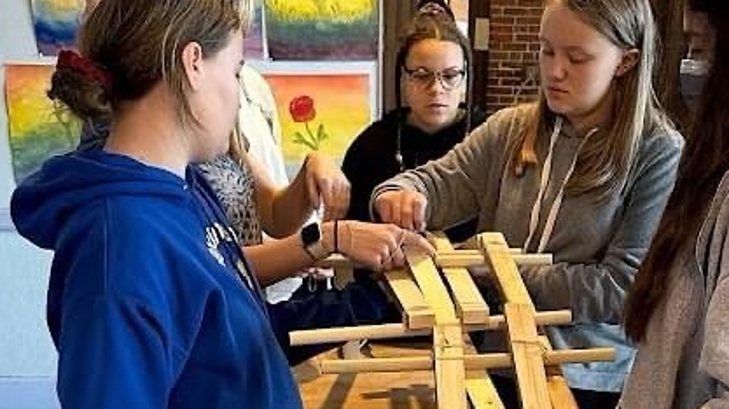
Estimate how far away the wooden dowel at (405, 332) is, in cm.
127.6
